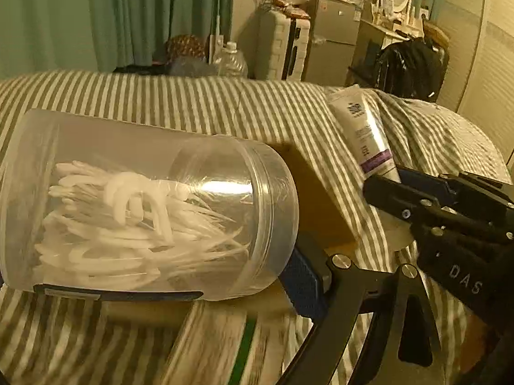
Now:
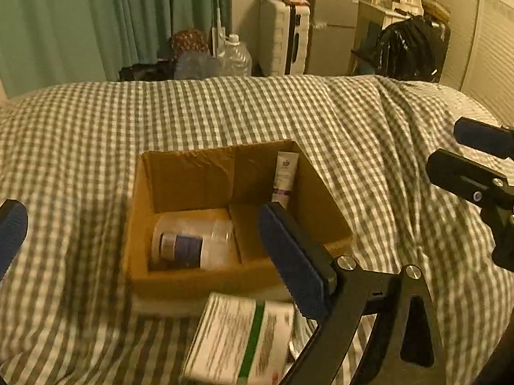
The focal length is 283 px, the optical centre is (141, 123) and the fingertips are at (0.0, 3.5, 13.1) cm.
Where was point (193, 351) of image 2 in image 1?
[169, 367]
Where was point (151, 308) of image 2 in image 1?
[122, 314]
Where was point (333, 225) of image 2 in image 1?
[334, 233]
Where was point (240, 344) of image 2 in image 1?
[225, 364]
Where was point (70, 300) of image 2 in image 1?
[34, 297]
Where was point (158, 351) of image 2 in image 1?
[127, 361]
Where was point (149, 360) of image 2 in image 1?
[116, 370]
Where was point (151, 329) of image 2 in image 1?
[121, 337]
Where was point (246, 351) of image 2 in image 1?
[232, 372]
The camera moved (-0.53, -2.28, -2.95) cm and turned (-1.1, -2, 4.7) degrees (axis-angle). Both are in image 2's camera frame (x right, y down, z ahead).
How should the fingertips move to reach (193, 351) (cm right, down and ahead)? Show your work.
Match in image 1: (169, 367)
Lens distortion: too large to triangulate
Depth by eye ≈ 15.6 cm
Right of the camera ≈ 3.8 cm
Down from the camera ≈ 16.9 cm
Offset = (right, down, depth) - fingertips = (3.8, 16.9, 15.6) - (0.0, 3.5, 13.1) = (3.8, 13.4, 2.5) cm
Between the fingers? no
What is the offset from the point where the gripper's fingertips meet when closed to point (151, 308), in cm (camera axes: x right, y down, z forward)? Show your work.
Match in image 1: (122, 314)
Lens distortion: too large to triangulate
Depth by eye ≈ 23.1 cm
Right of the camera ≈ 0.9 cm
Down from the camera ≈ 18.0 cm
Offset = (right, down, depth) - fingertips = (0.9, 18.0, 23.1) - (0.0, 3.5, 13.1) = (0.9, 14.5, 10.0) cm
Between the fingers? no
